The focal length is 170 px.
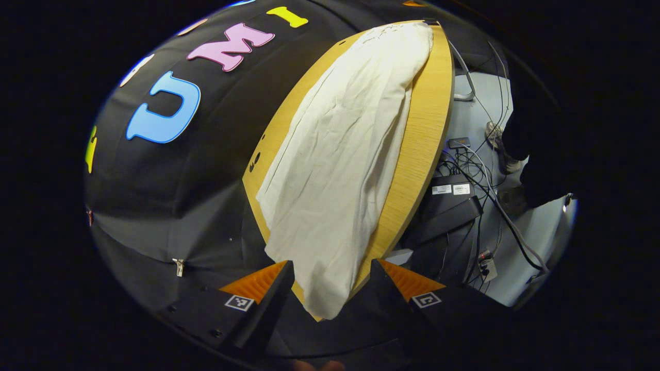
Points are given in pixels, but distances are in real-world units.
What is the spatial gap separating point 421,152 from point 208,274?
74.9cm

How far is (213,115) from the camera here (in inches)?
18.71

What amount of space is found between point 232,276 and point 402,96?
75.2 centimetres

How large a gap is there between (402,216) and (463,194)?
360 millimetres

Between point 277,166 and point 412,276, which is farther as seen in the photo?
point 277,166

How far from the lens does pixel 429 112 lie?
0.145 meters

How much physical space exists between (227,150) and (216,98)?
267 mm

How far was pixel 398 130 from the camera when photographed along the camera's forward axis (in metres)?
0.165

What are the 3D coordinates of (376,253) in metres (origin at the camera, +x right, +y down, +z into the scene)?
(0.049, 0.078, 0.157)

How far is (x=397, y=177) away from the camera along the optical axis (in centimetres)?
16.4

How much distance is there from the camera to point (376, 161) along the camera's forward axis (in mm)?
165

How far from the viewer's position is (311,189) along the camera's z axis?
265mm

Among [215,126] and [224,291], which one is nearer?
[224,291]

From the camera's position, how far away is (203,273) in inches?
16.09

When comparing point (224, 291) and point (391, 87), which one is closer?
point (224, 291)

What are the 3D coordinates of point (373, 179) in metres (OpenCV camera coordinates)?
(0.046, -0.011, 0.168)

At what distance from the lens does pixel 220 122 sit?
1.692 feet

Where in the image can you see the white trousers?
(341, 170)
